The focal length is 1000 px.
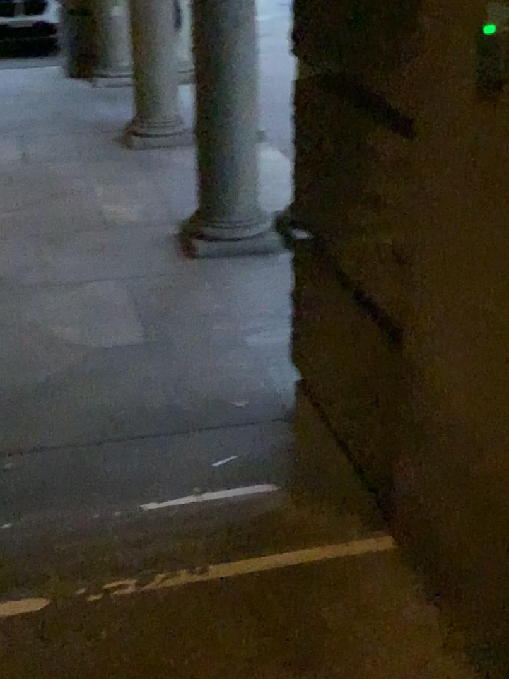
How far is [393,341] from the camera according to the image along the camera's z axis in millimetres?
2371

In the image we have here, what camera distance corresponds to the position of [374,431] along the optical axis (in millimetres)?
2593

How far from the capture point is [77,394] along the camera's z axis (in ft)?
16.0

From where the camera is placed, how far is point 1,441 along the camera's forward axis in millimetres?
4418

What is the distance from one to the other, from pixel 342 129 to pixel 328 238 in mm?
321

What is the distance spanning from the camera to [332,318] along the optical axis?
2.80 meters

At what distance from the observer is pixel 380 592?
2254 millimetres

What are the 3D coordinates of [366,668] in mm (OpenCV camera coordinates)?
(224, 663, 2032)

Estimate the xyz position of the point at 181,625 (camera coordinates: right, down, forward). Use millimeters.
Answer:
(-158, 620, 2168)

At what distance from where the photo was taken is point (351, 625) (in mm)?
2155

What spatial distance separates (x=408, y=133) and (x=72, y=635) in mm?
1285

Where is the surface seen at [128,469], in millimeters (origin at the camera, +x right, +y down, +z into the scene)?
(-523, 544, 4174)

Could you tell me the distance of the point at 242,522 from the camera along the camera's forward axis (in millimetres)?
3043

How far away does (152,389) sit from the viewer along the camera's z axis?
4916 millimetres
